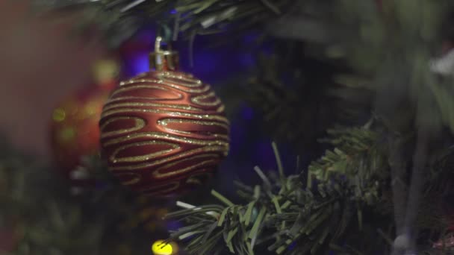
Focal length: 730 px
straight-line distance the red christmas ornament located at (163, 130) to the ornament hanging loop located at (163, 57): 1.9 inches
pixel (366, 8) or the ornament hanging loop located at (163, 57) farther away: the ornament hanging loop located at (163, 57)
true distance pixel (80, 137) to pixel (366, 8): 9.1 inches
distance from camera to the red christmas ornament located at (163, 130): 12.6 inches
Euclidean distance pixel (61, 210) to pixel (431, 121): 10.2 inches
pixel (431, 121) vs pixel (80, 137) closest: pixel (431, 121)
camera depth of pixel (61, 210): 17.2 inches
